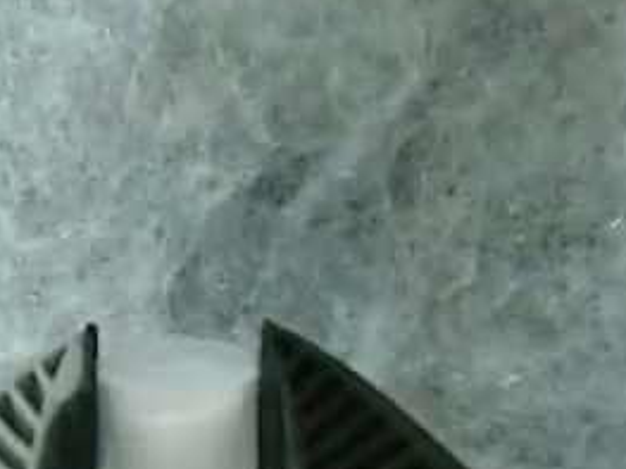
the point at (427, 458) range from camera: 109 millimetres.
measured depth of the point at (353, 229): 182 millimetres.
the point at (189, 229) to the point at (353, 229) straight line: 28 millimetres.
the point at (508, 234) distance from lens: 182 millimetres.
